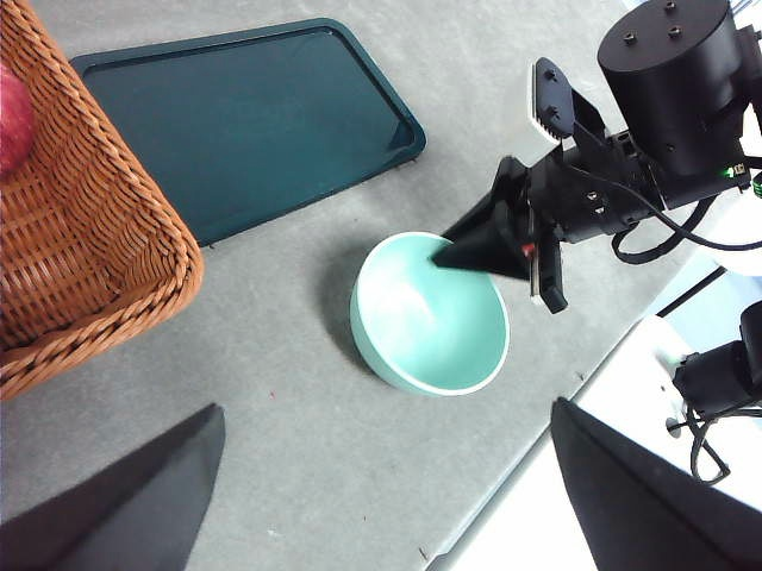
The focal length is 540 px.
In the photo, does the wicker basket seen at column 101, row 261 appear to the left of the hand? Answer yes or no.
yes
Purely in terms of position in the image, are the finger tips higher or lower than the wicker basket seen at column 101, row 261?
lower
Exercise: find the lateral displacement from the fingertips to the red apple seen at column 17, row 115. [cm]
19.4 left
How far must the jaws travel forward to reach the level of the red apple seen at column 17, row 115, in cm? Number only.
18.9
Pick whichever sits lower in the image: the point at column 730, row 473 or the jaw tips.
the point at column 730, row 473
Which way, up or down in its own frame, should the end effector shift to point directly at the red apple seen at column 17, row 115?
up
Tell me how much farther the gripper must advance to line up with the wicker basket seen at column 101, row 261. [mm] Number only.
206
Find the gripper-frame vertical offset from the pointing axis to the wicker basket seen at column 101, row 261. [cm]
2.9 down
